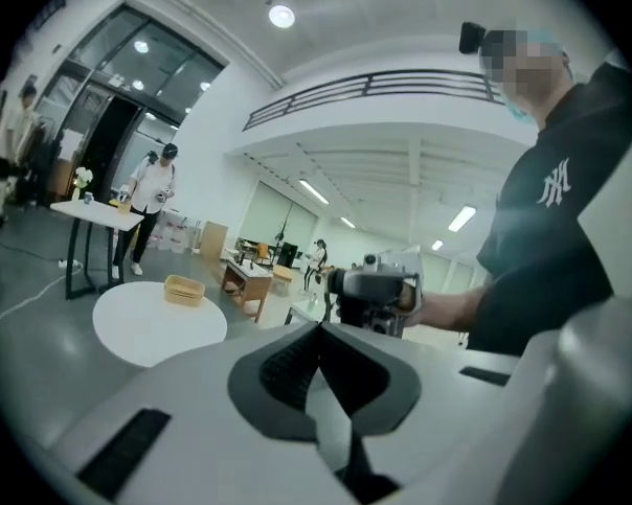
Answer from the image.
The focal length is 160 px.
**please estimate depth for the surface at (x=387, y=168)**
2.067 meters

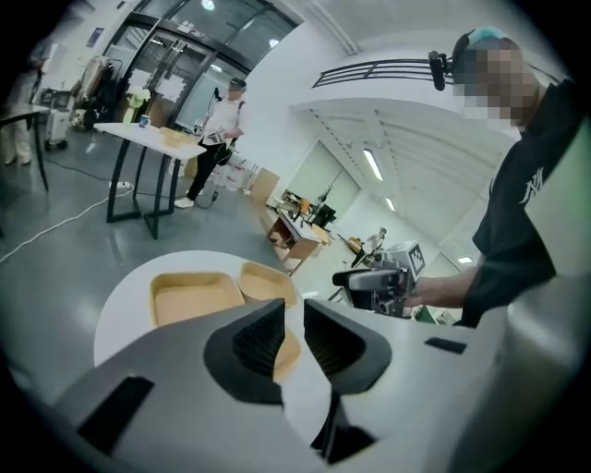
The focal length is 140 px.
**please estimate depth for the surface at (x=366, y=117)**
1.710 meters

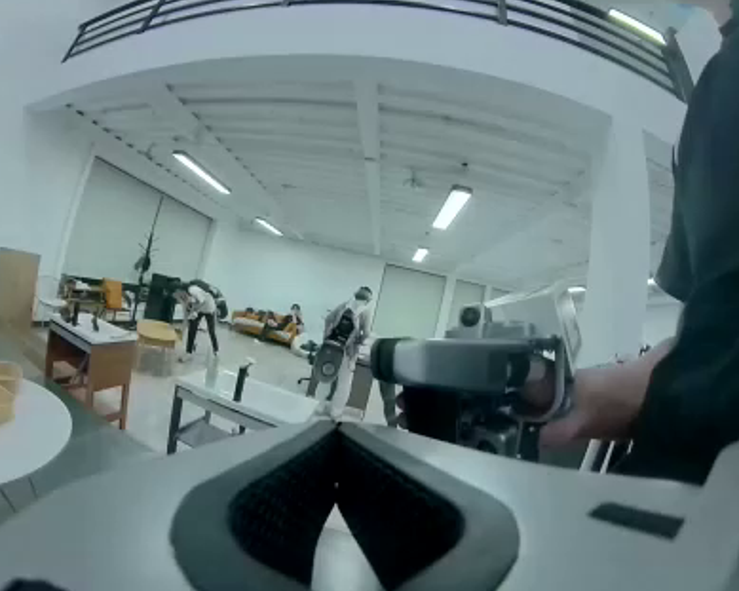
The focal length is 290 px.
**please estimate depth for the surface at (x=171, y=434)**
1.200 meters

